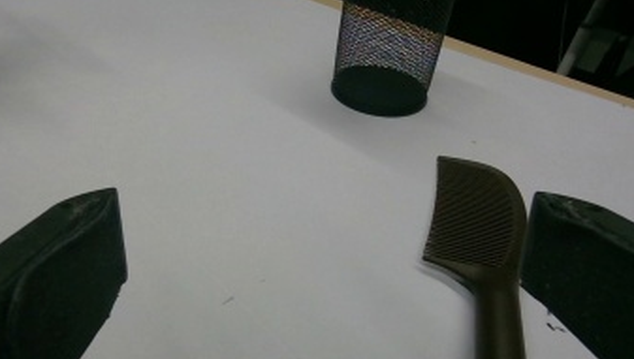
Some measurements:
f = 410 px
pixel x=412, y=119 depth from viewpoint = 13.1 inches
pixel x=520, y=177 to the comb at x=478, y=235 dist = 3.2 inches
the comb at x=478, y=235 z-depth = 9.1 inches
